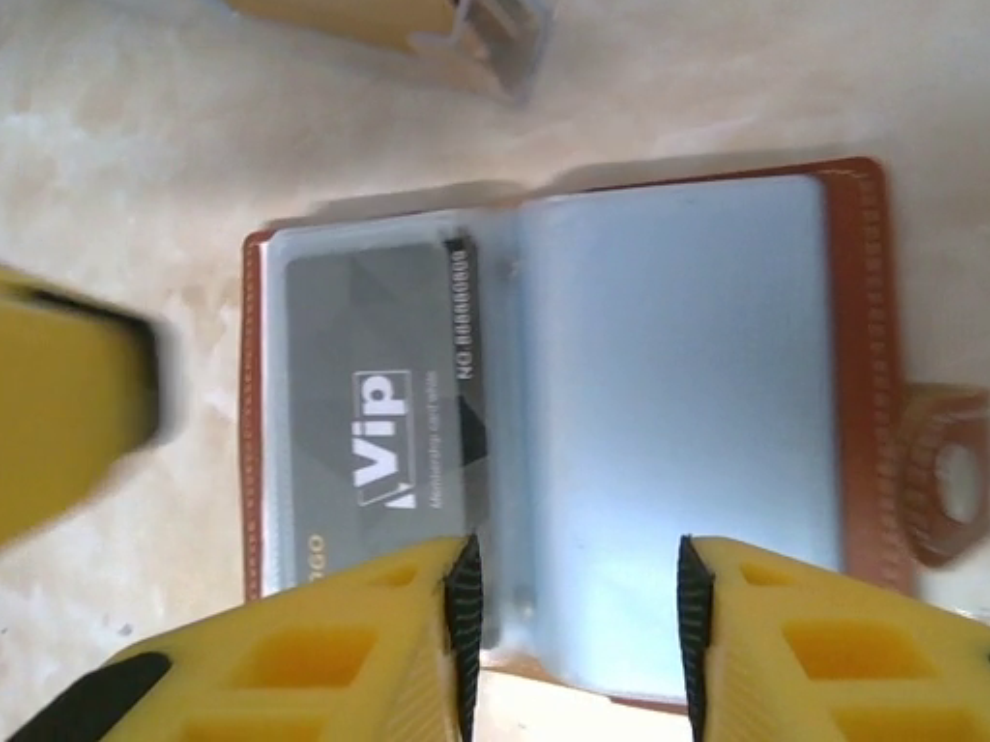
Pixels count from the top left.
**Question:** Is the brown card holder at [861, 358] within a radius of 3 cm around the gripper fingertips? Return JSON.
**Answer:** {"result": false}

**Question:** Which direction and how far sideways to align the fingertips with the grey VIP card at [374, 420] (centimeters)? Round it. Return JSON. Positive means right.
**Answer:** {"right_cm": -5}

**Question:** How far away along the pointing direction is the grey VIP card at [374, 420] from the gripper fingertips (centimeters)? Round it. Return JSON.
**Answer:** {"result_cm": 7}

